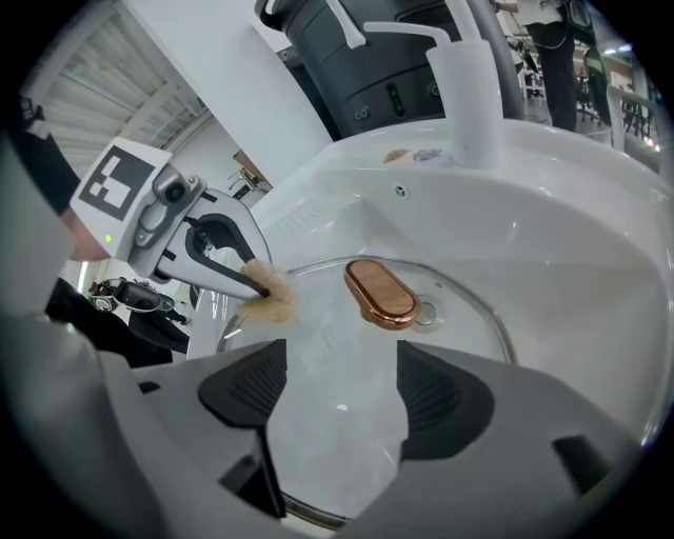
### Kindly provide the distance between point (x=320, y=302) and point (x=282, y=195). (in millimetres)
From point (x=320, y=302) to point (x=282, y=195) it is 331 mm.

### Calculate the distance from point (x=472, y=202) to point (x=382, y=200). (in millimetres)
The Euclidean distance from point (x=472, y=202) to point (x=382, y=200) measures 148 mm.

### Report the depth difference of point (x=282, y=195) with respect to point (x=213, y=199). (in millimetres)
The range offset of point (x=282, y=195) beyond point (x=213, y=199) is 302 mm.

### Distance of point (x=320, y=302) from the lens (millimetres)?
Point (x=320, y=302) sits 286 mm from the camera.

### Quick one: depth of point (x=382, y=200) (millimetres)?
The scene depth at point (x=382, y=200) is 256 mm.

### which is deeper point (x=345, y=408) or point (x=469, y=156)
As for point (x=345, y=408) and point (x=469, y=156), the farther away is point (x=345, y=408).

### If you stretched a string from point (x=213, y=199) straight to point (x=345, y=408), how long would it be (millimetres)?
The distance separating point (x=213, y=199) and point (x=345, y=408) is roughly 298 mm.

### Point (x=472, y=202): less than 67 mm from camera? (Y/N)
N

